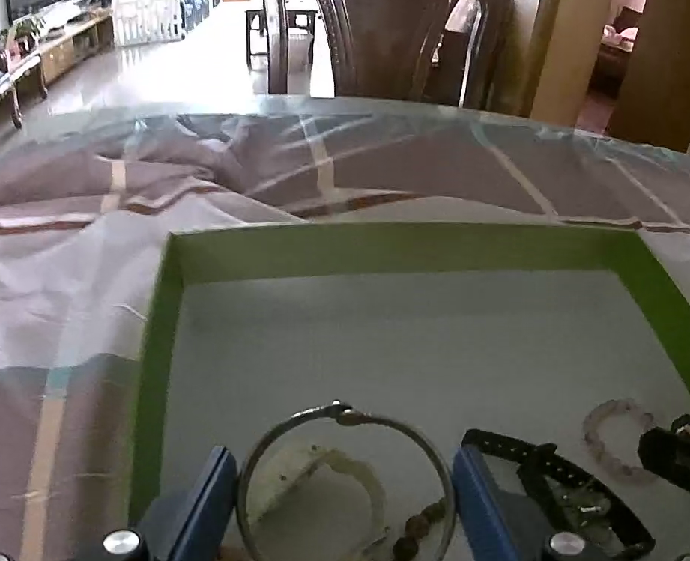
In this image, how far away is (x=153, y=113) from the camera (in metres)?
0.499

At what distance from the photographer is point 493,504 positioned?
0.082 m

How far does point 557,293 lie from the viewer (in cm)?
26.6

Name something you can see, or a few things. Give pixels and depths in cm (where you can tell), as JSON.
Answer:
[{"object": "dark wooden chair", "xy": [388, 12], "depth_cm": 75.1}, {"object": "green box", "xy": [388, 244], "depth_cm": 23.7}, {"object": "silver bangle", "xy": [437, 461]}, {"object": "white bracelet", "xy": [343, 469]}, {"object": "black watch", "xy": [560, 484], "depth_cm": 18.6}]

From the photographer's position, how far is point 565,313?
26.9 cm

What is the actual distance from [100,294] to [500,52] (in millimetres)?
2504

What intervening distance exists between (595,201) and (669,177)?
23.5 cm

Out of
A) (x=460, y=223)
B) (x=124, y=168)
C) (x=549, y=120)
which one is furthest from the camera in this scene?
(x=549, y=120)

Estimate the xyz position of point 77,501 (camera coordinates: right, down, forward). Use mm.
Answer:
(-129, 101, 174)

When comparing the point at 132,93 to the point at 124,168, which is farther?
the point at 132,93

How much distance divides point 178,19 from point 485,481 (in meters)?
4.839

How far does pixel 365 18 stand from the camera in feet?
2.479

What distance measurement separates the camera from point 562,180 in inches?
17.83

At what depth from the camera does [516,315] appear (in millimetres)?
272

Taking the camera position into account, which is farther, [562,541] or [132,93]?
[132,93]

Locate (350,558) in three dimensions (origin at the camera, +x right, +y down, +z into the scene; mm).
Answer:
(3, 111, 161)

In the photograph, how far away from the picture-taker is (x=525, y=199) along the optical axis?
16.14 inches

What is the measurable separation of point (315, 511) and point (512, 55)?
2.432m
